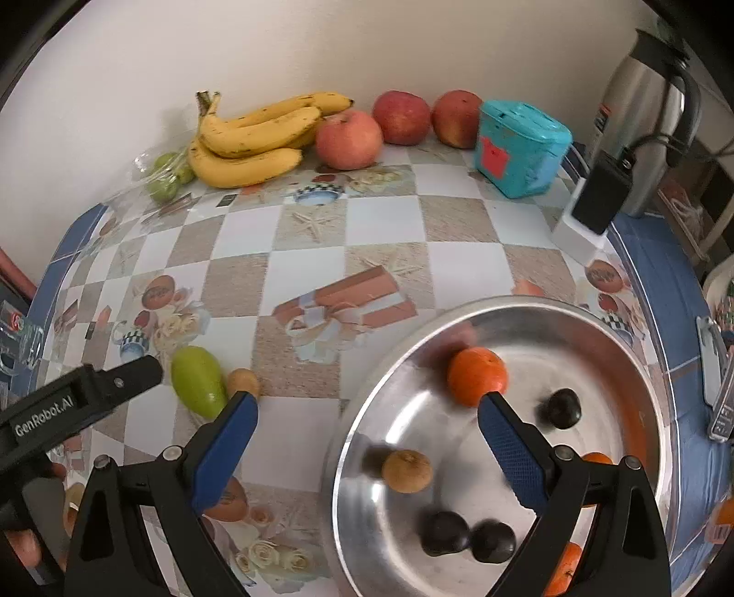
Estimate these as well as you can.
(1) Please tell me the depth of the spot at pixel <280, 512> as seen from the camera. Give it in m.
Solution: 0.140
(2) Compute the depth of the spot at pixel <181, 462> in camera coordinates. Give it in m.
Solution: 0.061
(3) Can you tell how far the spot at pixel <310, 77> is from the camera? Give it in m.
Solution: 0.279
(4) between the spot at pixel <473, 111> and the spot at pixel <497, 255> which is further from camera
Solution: spot at pixel <473, 111>
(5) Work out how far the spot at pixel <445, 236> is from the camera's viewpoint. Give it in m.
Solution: 0.223
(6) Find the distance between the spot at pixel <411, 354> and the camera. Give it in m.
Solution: 0.149
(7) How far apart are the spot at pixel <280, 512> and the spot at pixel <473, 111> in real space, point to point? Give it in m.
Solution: 0.415
